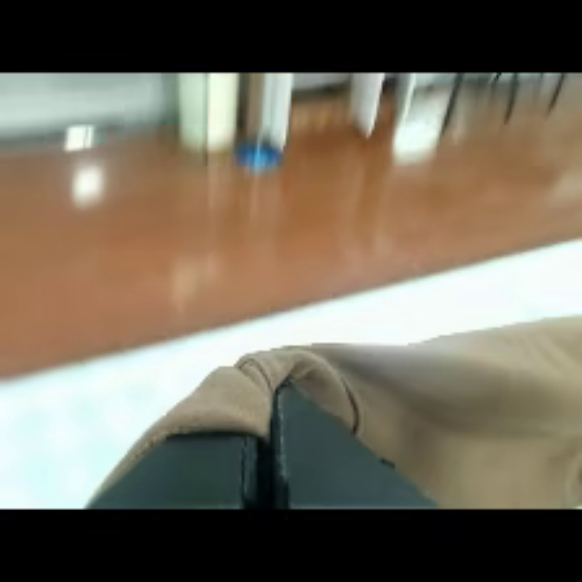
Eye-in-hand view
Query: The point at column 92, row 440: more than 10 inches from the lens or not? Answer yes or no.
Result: yes
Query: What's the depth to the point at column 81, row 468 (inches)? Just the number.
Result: 31.2
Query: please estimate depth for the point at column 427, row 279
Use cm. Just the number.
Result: 115.6
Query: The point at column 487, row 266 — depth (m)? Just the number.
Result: 1.206
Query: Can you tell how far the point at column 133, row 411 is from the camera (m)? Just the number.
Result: 0.867
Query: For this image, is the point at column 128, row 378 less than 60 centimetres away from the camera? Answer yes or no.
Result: no
